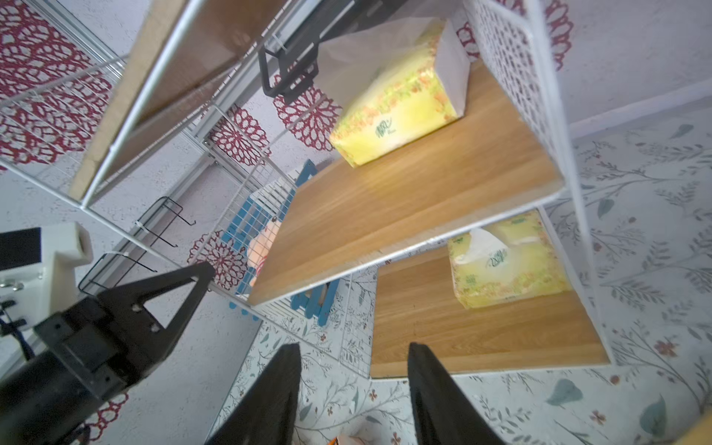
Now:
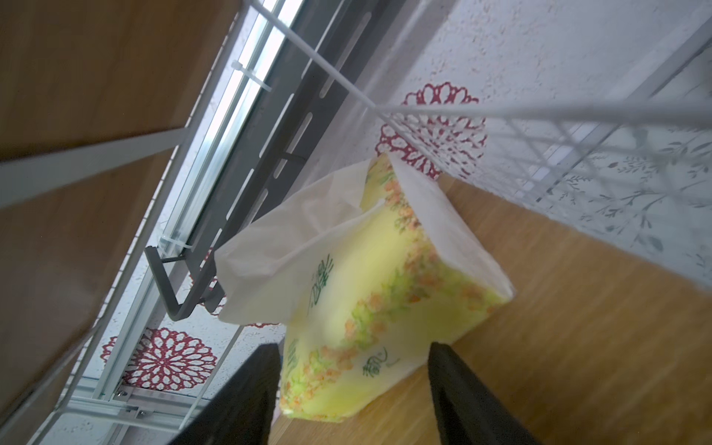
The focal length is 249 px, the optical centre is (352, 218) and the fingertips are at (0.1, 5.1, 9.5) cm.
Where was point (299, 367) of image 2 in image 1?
[348, 116]
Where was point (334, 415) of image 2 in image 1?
[351, 157]
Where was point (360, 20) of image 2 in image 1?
out of view
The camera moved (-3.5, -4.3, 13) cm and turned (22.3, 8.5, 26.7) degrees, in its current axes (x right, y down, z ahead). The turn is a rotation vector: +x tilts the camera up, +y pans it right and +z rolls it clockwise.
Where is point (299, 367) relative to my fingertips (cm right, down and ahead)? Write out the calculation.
Match in image 1: (348, 116)
Lens distortion: small, but non-square pixels can throw off triangulation
Estimated depth ≈ 13.1 cm
Right of the camera ≈ -2.8 cm
Down from the camera ≈ 7.3 cm
From the fingertips = (right, down, depth) − fingertips = (-2.8, 7.3, 13.1) − (0.1, 5.1, 9.5) = (-2.9, 2.2, 3.6) cm
Would the fingertips close on that exact spot? no
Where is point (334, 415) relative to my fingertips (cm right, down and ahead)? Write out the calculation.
Match in image 1: (351, 157)
Lens distortion: small, but non-square pixels can throw off triangulation
Estimated depth ≈ 13.6 cm
Right of the camera ≈ -1.0 cm
Down from the camera ≈ 10.1 cm
From the fingertips = (right, down, depth) − fingertips = (-1.0, 10.1, 13.6) − (0.1, 5.1, 9.5) = (-1.1, 5.0, 4.1) cm
Would the fingertips close on that exact spot? no
